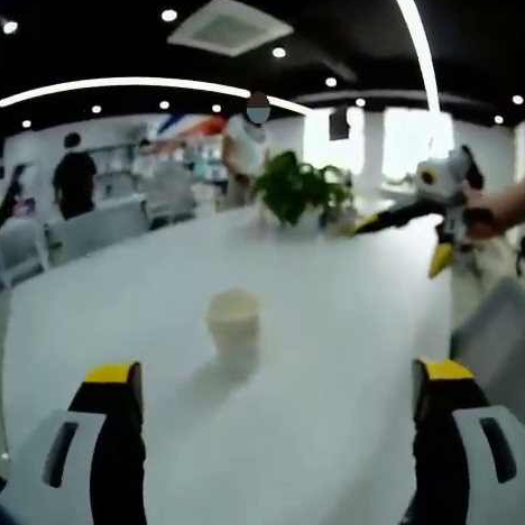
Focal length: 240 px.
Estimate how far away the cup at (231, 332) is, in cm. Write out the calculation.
True span ≈ 6.1 cm
Opposite edges: (210, 332), (258, 332)
Span in pixels = 258 - 210 = 48 px
Distance = focal length · true span / span in pixels = 240 · 6.1 / 48 = 30.5 cm
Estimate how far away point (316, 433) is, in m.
0.231
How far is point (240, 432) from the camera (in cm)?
23.6
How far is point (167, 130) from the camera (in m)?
4.461
